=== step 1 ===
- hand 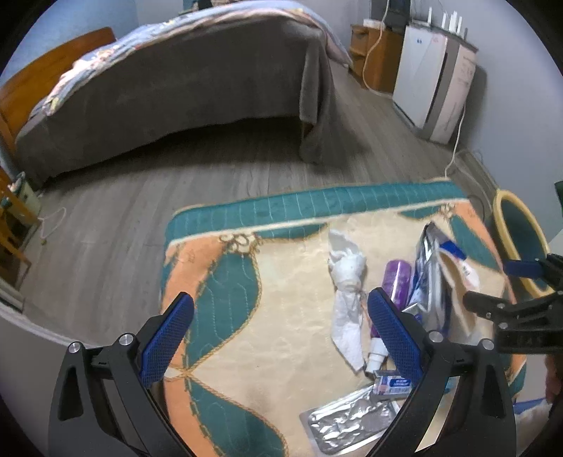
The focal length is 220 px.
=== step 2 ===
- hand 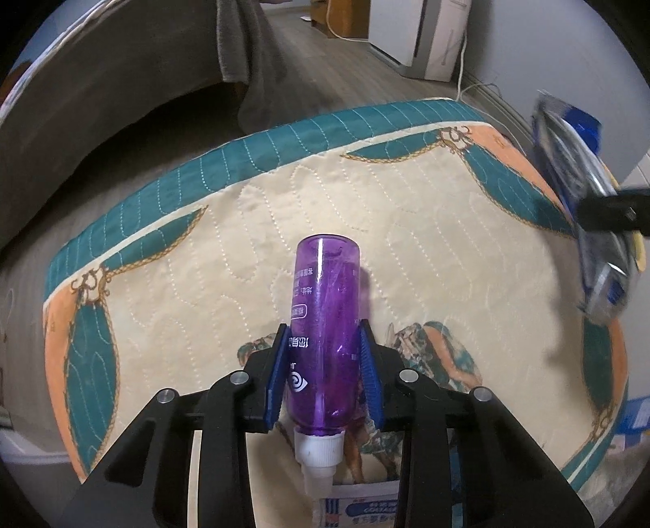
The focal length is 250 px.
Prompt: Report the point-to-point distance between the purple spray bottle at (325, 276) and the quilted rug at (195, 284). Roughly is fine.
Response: 82 millimetres

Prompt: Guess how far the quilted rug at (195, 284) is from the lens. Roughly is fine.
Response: 134 millimetres

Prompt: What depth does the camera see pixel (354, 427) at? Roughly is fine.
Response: 107 millimetres

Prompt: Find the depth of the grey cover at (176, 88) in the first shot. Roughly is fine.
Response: 519 millimetres

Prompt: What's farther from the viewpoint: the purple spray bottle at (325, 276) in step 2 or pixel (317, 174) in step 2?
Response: Pixel (317, 174) in step 2

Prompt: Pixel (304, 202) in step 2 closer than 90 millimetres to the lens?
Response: No

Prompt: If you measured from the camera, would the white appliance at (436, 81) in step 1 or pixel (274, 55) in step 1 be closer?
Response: Pixel (274, 55) in step 1

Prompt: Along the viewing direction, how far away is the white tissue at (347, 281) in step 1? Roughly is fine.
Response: 205 millimetres

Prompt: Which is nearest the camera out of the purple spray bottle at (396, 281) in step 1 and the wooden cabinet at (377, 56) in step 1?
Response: The purple spray bottle

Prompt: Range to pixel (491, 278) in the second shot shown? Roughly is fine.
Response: 135 millimetres

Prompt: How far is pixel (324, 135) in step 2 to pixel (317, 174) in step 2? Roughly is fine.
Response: 37 millimetres

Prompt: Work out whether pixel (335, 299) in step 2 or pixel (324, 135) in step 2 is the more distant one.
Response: Pixel (324, 135) in step 2

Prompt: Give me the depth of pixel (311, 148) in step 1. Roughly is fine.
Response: 676 millimetres

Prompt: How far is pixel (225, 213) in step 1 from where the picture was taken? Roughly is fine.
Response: 278 millimetres

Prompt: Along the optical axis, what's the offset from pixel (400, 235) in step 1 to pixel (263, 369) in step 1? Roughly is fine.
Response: -80 millimetres

